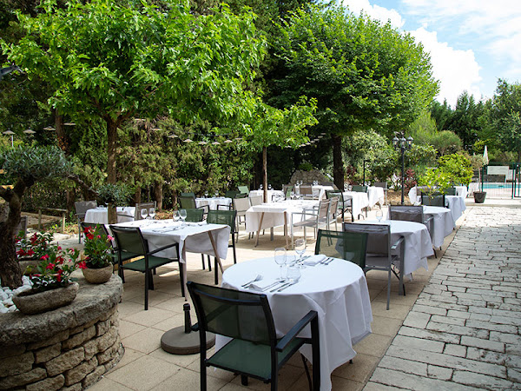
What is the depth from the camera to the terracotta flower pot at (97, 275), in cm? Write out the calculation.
Edge pixels: (83, 275), (112, 272)
Physical size across the line of sight ≈ 26.1 cm
Apparent size = √((112 − 83)² + (275 − 272)²) = 29 px
Focal length ≈ 370 px
Depth = focal length × physical size ÷ apparent size = 370 × 26.1 ÷ 29 = 333.0 cm
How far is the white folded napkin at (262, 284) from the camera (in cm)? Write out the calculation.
Edge pixels: (251, 290), (276, 279)
Physical size across the line of sight ≈ 19.6 cm
Apparent size = √((276 − 251)² + (290 − 279)²) = 27 px
Depth = focal length × physical size ÷ apparent size = 370 × 19.6 ÷ 27 = 268.6 cm
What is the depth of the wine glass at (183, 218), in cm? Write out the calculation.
Edge pixels: (182, 208), (183, 226)
Physical size across the line of sight ≈ 25.4 cm
Apparent size = √((183 − 182)² + (226 − 208)²) = 18 px
Depth = focal length × physical size ÷ apparent size = 370 × 25.4 ÷ 18 = 522.1 cm
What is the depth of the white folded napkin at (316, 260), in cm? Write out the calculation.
Edge pixels: (303, 265), (323, 255)
Physical size across the line of sight ≈ 19.6 cm
Apparent size = √((323 − 303)² + (265 − 255)²) = 22 px
Depth = focal length × physical size ÷ apparent size = 370 × 19.6 ÷ 22 = 329.6 cm
